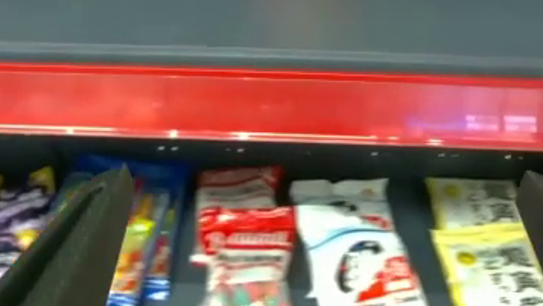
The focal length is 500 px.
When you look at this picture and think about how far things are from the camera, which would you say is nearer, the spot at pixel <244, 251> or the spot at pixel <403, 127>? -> The spot at pixel <403, 127>.
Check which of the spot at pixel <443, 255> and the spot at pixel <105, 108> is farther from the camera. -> The spot at pixel <443, 255>.
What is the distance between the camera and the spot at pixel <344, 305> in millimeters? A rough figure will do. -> 527 mm.
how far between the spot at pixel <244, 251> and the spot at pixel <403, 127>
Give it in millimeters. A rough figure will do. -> 344 mm.
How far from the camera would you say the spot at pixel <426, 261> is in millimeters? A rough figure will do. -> 590 mm.
